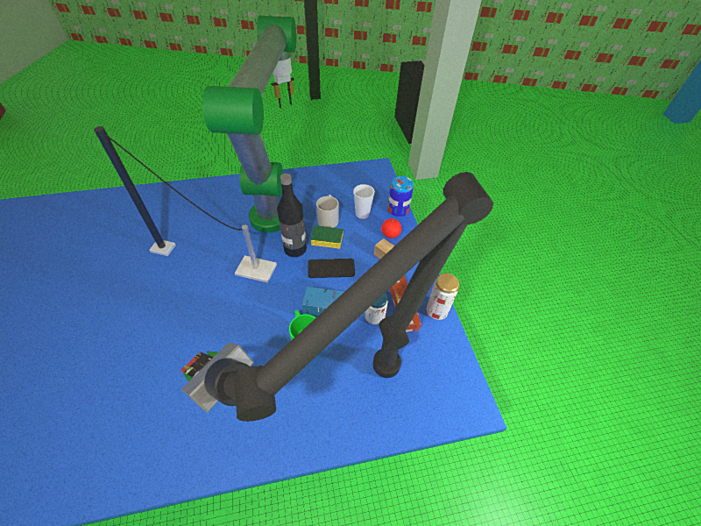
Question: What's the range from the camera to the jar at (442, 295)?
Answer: It's about 1037 millimetres away.

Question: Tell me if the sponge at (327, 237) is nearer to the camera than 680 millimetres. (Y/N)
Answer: N.

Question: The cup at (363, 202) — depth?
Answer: I'd estimate 1323 millimetres.

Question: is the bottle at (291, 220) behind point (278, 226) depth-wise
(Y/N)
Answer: N.

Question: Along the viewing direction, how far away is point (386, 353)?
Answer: Roughly 945 millimetres.

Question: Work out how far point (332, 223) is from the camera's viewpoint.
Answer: I'd say 1341 millimetres.

